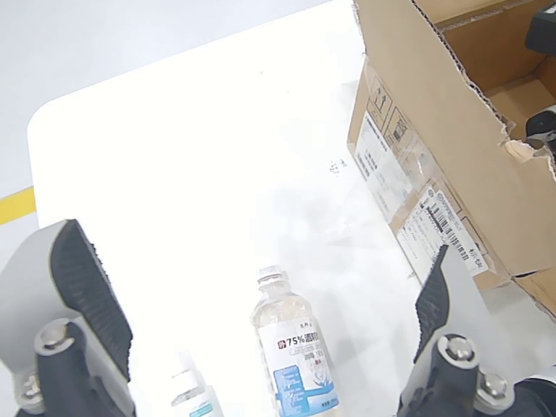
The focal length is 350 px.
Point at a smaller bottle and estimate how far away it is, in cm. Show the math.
Pixel: (198, 415)
Endpoints: (174, 414), (216, 398)
Size in pixels = √((216 - 174)² + (414 - 398)²) = 45 px
Real size ≈ 4.5 cm
Depth = focal length · real size / size in pixels = 350 · 4.5 / 45 = 35.0 cm
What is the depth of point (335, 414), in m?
0.32
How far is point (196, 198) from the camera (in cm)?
46.6
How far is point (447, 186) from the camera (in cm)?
27.5
